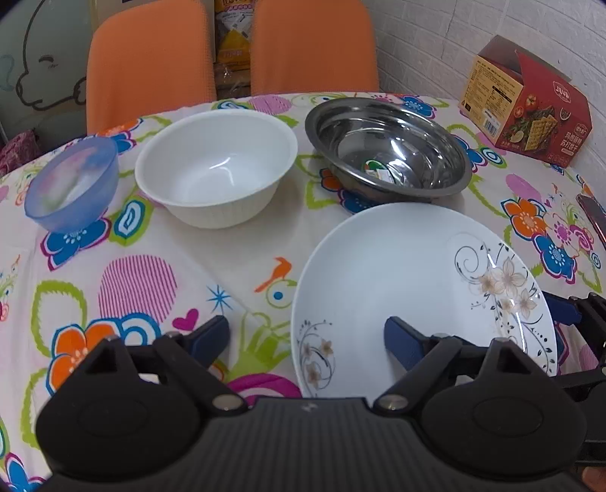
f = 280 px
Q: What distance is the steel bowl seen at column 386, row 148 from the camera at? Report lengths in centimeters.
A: 24.7 cm.
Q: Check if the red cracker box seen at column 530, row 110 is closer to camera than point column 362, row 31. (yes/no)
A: yes
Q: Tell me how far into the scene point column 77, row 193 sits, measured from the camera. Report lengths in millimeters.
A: I'd say 203 mm.
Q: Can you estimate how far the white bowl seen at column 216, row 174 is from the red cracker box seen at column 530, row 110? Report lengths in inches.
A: 16.5 in
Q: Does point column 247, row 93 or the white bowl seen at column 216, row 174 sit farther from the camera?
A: I think point column 247, row 93.
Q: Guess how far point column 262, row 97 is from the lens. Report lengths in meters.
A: It's 0.327 m away.
